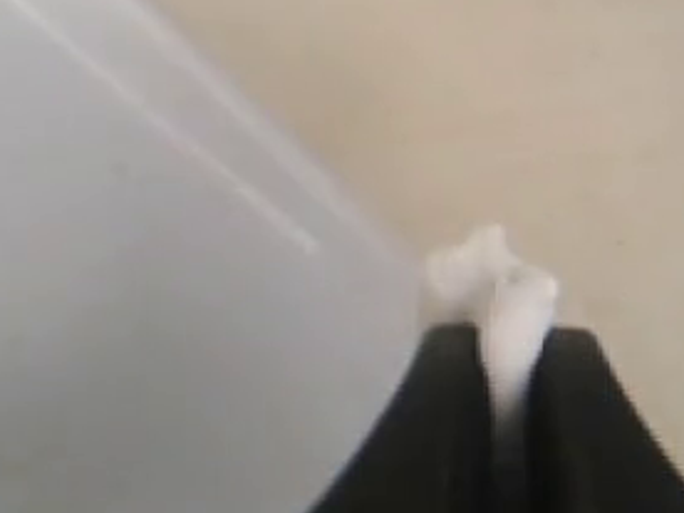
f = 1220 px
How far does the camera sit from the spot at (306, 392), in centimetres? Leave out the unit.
31.1
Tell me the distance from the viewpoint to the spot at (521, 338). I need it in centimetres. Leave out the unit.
11.1
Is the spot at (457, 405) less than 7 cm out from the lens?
No.
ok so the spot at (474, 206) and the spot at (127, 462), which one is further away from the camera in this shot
spot at (474, 206)
